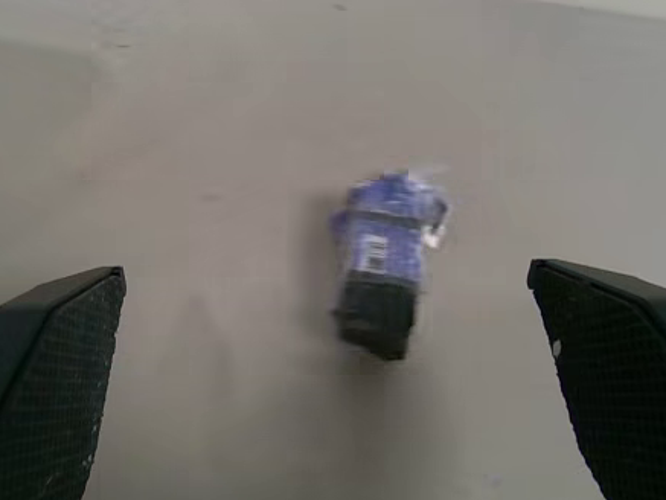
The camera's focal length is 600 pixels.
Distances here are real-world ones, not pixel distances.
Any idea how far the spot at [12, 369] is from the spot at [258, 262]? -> 86 millimeters
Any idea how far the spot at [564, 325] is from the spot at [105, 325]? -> 69 millimeters
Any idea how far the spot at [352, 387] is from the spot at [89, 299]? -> 61 millimeters
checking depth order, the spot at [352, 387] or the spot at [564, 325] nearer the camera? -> the spot at [564, 325]
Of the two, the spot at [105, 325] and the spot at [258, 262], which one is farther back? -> the spot at [258, 262]
